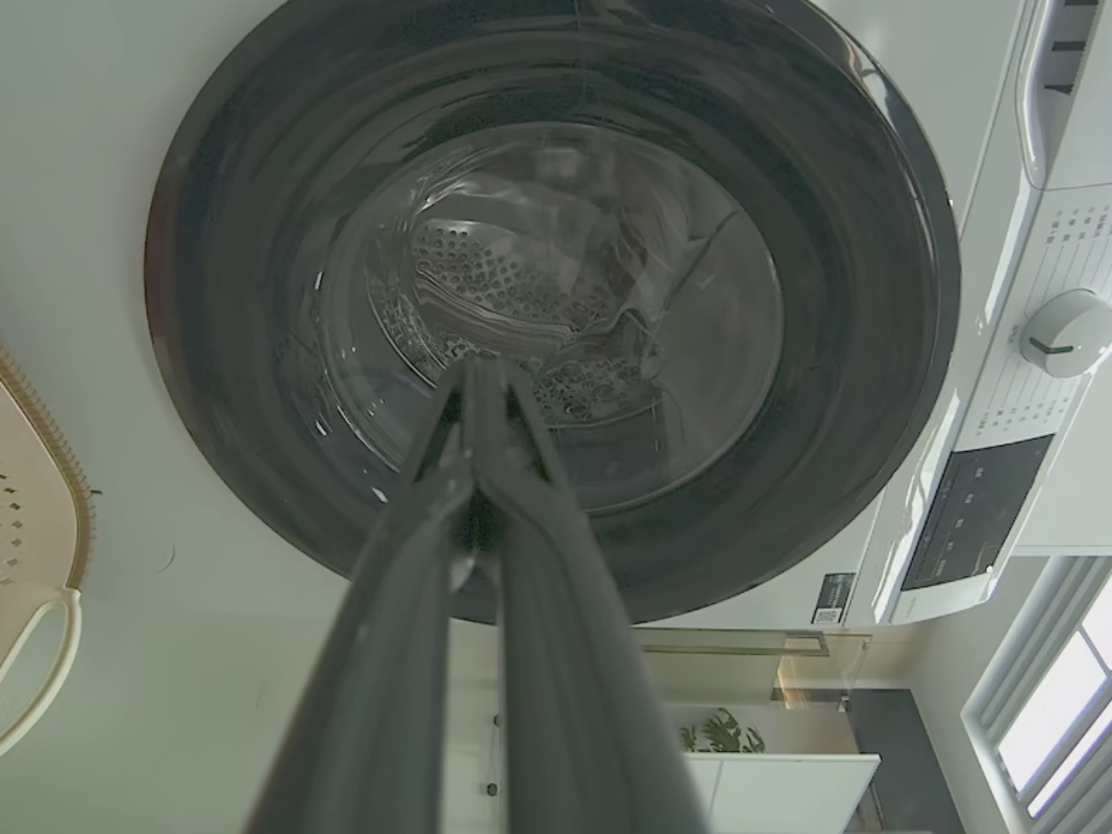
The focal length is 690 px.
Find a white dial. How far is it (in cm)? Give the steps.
Location: (1073, 328)
Edge pixels: (1044, 371), (1098, 298)
Span in the image = sqrt((1098 - 1044)^2 + (371 - 298)^2) = 91 px
True span ≈ 5.4 cm
Depth = focal length * true span / span in the image = 690 * 5.4 / 91 = 40.9 cm
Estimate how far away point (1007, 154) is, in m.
0.380
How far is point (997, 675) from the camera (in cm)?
236.5
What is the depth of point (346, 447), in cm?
51.7
